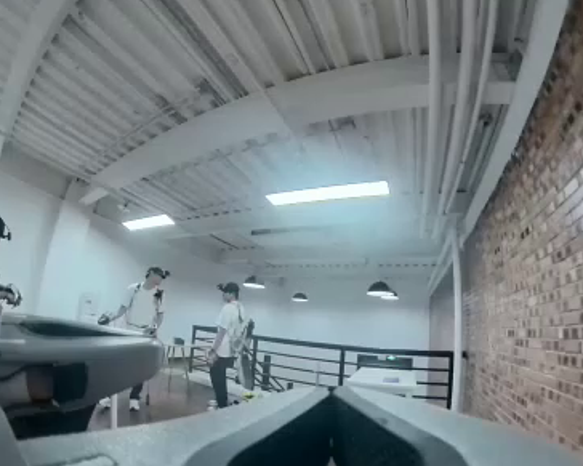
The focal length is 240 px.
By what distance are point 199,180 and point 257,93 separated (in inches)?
70.64

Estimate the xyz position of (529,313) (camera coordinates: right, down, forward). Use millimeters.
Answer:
(1330, 417, 931)

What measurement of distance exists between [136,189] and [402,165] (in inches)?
155.59

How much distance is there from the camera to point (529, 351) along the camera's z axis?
860mm

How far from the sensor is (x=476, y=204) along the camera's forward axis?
2078 millimetres

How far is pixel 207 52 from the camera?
164.3cm

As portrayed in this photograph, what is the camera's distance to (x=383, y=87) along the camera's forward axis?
52.96 inches

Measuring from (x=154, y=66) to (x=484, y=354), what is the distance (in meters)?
3.709

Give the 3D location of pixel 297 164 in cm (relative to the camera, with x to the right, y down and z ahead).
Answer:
(5.3, -78.7, 277.1)

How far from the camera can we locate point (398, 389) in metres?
1.564

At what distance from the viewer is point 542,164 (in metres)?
0.835

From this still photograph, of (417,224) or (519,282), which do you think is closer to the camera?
(519,282)

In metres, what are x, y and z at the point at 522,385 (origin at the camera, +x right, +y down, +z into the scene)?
(1.313, 0.850, 0.844)

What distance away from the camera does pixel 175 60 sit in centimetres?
166.2

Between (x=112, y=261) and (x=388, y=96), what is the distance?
4.863m

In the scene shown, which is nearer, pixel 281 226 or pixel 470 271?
pixel 470 271

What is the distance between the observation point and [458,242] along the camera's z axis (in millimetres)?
2653

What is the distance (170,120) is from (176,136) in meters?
0.195

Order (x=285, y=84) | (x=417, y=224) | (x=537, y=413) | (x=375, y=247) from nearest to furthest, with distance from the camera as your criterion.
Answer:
1. (x=537, y=413)
2. (x=285, y=84)
3. (x=417, y=224)
4. (x=375, y=247)

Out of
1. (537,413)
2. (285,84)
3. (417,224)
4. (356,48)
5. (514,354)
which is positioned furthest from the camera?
(417,224)

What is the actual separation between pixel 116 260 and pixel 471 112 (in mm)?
5381

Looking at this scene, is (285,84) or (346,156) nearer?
(285,84)

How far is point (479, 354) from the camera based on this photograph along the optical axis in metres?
1.719
